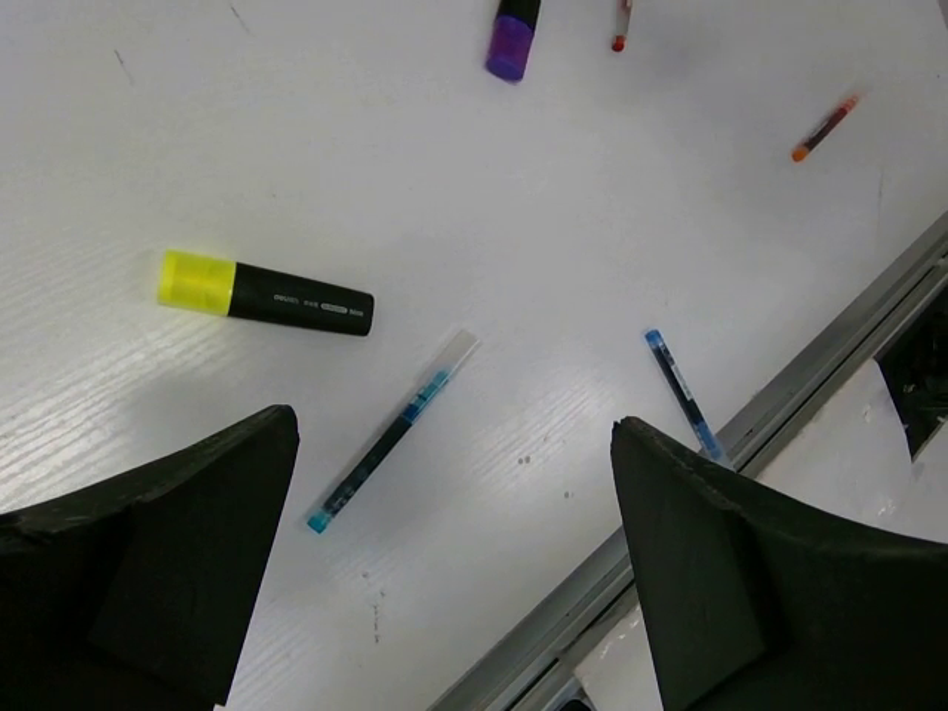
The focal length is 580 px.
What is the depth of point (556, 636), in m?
0.376
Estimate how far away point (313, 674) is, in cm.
30.4
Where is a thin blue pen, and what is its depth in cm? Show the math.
Pixel: (455, 354)
Edge pixels: (314, 531), (472, 333)
Apparent span = sqrt((472 - 314)^2 + (531 - 333)^2) = 253 px
Real span ≈ 14.3 cm
Distance from the camera = focal length * real span / apparent span = 580 * 14.3 / 253 = 32.8 cm
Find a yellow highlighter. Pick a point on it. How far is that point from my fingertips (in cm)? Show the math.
Where the fingertips would meet: at (450, 426), depth ≈ 14.9 cm
Yellow highlighter: at (209, 285), depth ≈ 27.7 cm
Forward = object depth - fingertip depth = 27.7 - 14.9 = 12.8 cm
Right of the fingertips ≈ -12.0 cm
Down from the fingertips ≈ -5.3 cm
Distance = sqrt(forward^2 + right^2 + down^2) = sqrt(12.8^2 + (-12.0)^2 + (-5.3)^2) = 18.3 cm
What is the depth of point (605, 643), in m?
0.384
